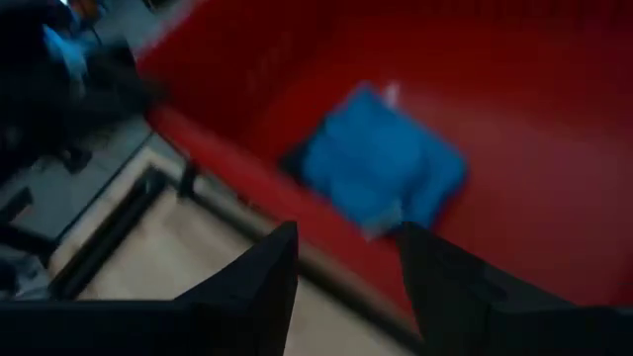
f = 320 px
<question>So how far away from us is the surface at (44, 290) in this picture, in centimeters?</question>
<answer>59.1 cm</answer>
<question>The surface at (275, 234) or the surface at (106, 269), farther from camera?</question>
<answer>the surface at (106, 269)</answer>
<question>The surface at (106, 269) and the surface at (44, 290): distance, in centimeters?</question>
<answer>11.5 cm</answer>
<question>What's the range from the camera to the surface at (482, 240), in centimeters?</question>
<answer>29.3 cm</answer>
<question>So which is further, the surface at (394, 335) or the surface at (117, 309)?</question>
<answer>the surface at (394, 335)</answer>
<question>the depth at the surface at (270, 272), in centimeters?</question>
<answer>7.0 cm</answer>
